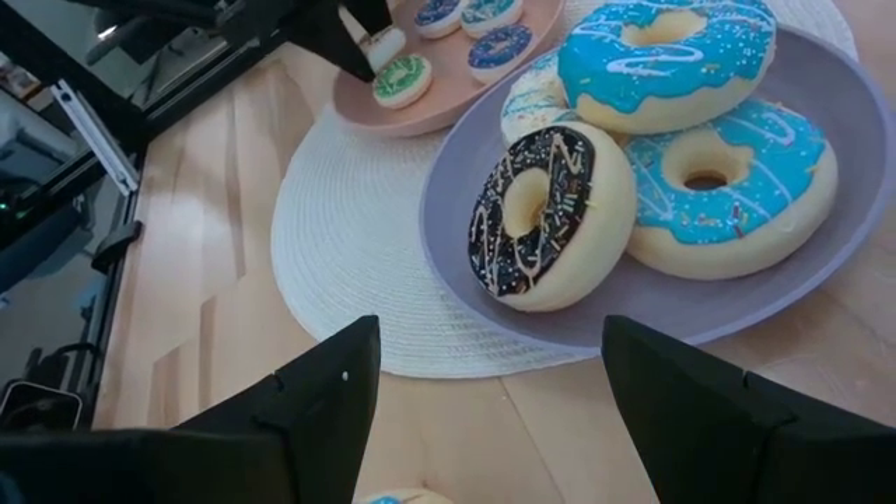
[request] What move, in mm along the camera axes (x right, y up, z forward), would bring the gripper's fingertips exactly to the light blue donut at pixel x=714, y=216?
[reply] (84, 32, 52)
